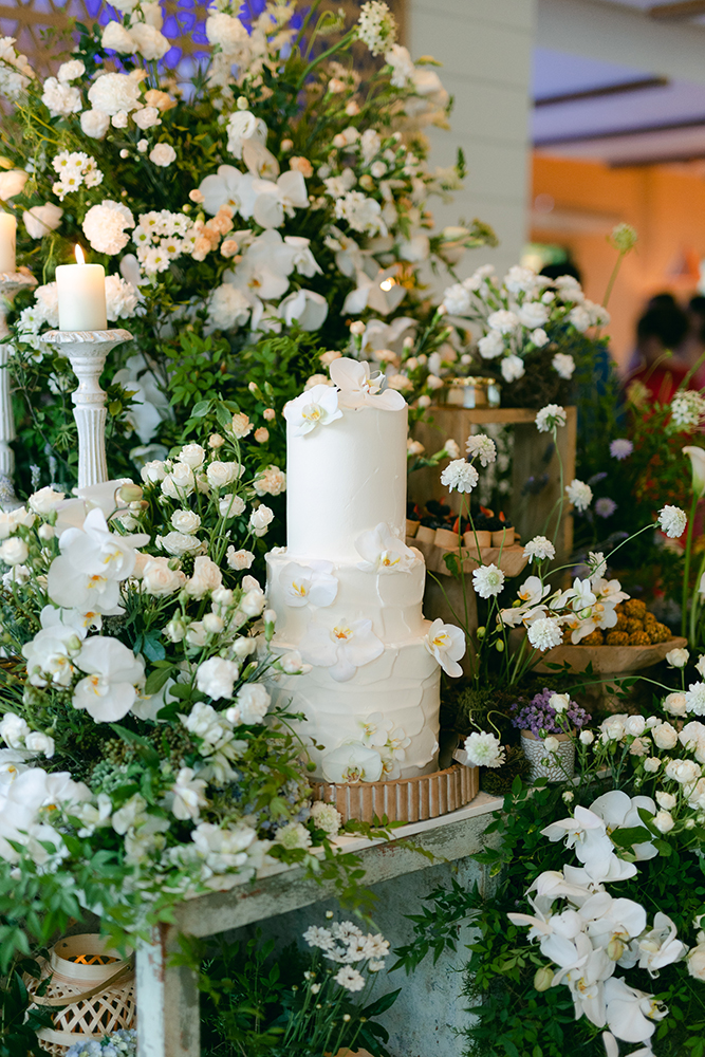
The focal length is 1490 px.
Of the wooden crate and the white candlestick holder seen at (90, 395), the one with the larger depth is the wooden crate.
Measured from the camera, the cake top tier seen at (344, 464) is 1.57 m away.
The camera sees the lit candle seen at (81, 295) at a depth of 1.63 m.
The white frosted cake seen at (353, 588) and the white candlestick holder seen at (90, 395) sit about 0.38 m from each other.
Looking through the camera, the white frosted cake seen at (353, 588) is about 1.57 m away.
